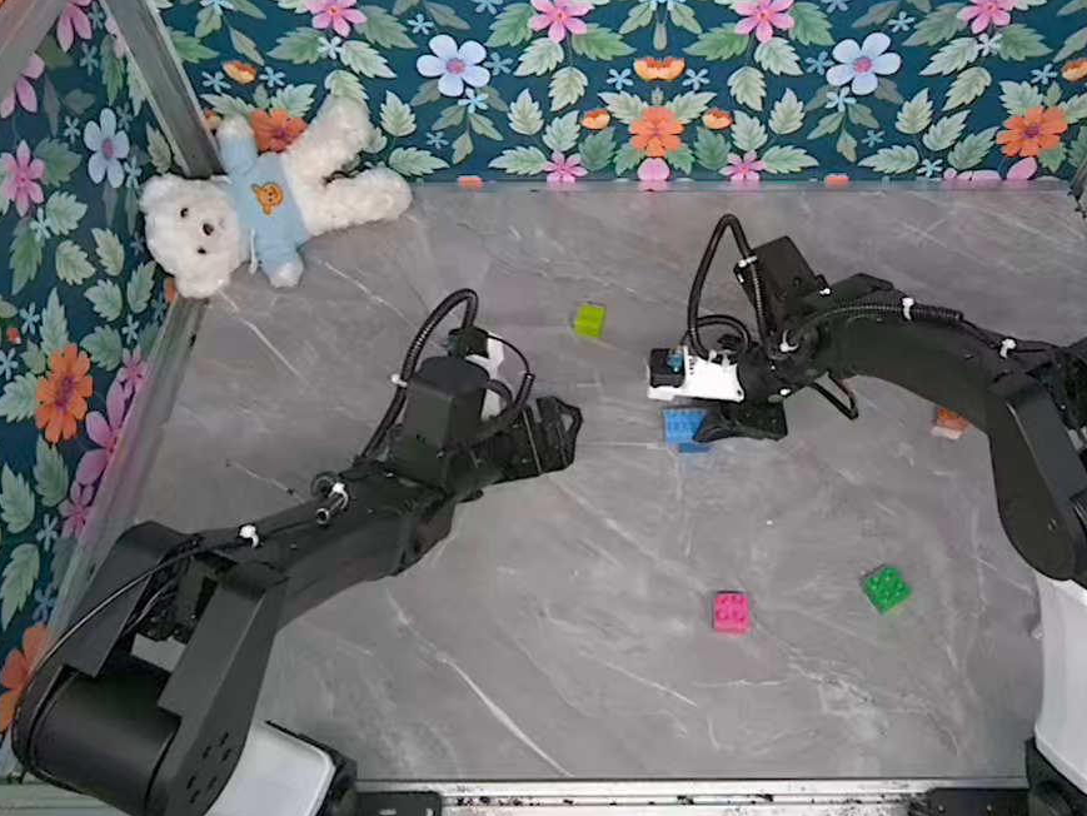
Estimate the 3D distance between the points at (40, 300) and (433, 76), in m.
0.491
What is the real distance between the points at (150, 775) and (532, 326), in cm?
69.0
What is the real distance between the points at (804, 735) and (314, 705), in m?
0.438
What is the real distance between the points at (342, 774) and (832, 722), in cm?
42.2
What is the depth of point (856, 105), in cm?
116.8
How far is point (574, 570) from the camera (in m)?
0.902
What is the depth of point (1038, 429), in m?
0.548
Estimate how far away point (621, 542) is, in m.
0.920
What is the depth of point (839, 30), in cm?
109.1
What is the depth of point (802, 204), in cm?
121.8
